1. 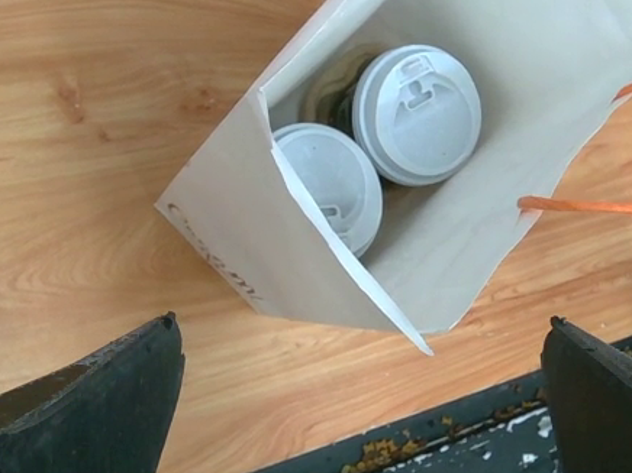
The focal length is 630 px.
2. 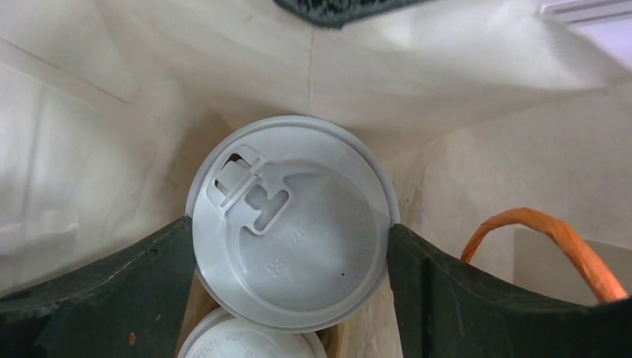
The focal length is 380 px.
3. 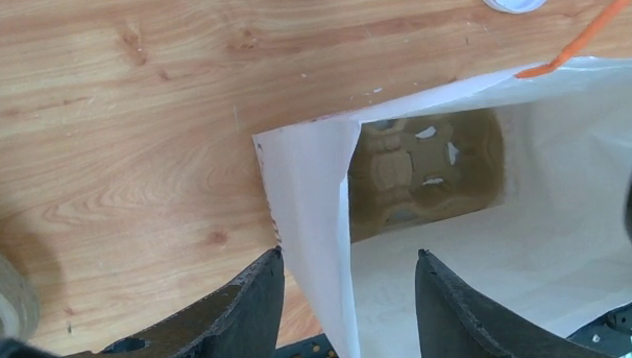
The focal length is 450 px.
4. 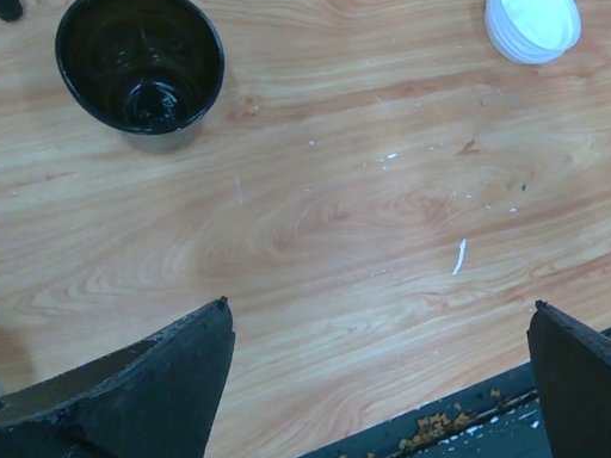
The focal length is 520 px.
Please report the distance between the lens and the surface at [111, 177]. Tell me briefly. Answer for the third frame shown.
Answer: The camera depth at the surface at [111, 177] is 38.3 cm.
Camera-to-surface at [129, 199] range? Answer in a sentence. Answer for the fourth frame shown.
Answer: The distance between the lens and the surface at [129, 199] is 40.2 cm.
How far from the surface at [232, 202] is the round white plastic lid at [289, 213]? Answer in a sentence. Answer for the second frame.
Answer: Going straight from the round white plastic lid at [289, 213] to the surface at [232, 202] covers 2.2 cm.
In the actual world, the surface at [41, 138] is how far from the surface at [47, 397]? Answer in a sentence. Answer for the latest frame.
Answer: Measured point to point, the surface at [41, 138] and the surface at [47, 397] are 35.6 cm apart.
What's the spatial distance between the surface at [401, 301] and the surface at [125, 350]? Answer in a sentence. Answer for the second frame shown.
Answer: The surface at [401, 301] and the surface at [125, 350] are 8.3 cm apart.
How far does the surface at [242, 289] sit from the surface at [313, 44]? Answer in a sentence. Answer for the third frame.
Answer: The distance from the surface at [313, 44] to the surface at [242, 289] is 33.9 cm.
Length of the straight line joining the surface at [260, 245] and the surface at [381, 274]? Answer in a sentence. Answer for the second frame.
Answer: The vector from the surface at [260, 245] to the surface at [381, 274] has a length of 4.7 cm.
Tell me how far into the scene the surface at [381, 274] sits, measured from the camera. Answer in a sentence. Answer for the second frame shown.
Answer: Looking through the camera, the surface at [381, 274] is about 14.2 cm away.
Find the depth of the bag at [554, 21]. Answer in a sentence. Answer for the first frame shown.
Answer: In camera coordinates, the bag at [554, 21] has a depth of 34.9 cm.
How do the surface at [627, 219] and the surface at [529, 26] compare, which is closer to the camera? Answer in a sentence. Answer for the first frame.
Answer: Looking at the surface at [627, 219] and the surface at [529, 26], what sits nearer the lens is the surface at [529, 26].
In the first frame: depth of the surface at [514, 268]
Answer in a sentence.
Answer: The surface at [514, 268] has a depth from the camera of 54.7 cm.
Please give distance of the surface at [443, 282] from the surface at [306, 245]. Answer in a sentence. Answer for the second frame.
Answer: The vector from the surface at [443, 282] to the surface at [306, 245] has a length of 6.5 cm.
